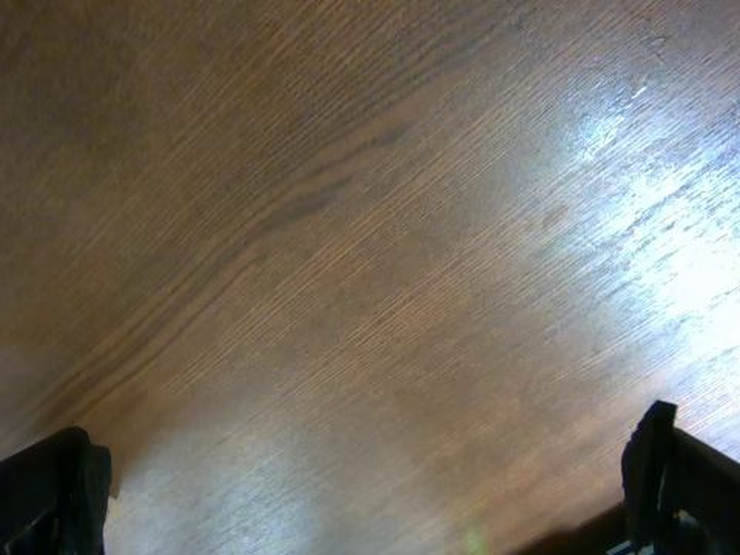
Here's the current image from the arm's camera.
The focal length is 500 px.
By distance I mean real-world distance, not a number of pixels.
Straight-line distance, pixel (167, 437) to pixel (153, 364): 57 millimetres.
The range from the camera to pixel (318, 386) is 307 millimetres.
Pixel (632, 253) appears at a camera distance of 286 millimetres.
In the real scene, pixel (699, 421) and pixel (318, 386) are separated by 257 millimetres, point to point.
The camera is separated from pixel (378, 215) by 264 millimetres.
Looking at pixel (699, 421) and pixel (153, 364), the one further back is pixel (699, 421).
